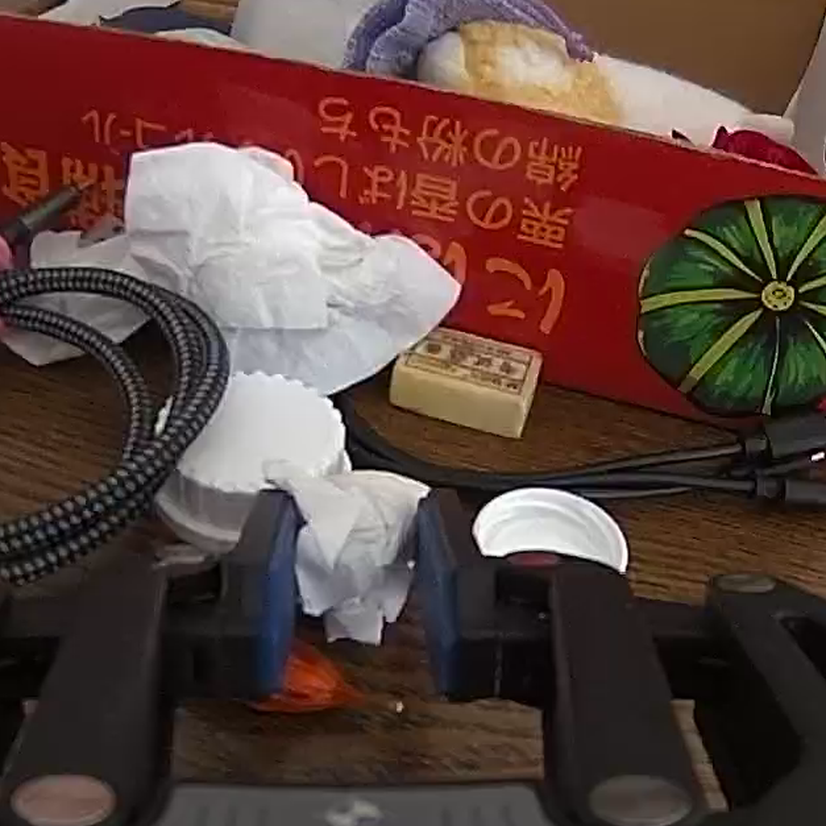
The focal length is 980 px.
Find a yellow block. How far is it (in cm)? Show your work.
Pixel: (468, 380)
Edge pixels: (396, 363), (534, 398)
Size in the image = sqrt((534 - 396)^2 + (398 - 363)^2) = 142 px
Real size ≈ 3.2 cm
Distance = focal length * real size / size in the image = 980 * 3.2 / 142 = 22.1 cm
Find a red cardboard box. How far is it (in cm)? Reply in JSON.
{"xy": [223, 84], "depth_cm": 22.0}
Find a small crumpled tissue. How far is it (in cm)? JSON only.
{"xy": [356, 544], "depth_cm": 13.3}
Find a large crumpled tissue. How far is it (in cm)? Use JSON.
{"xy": [277, 254], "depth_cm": 20.9}
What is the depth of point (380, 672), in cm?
16.1
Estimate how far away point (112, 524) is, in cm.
16.6
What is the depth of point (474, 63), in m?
0.27
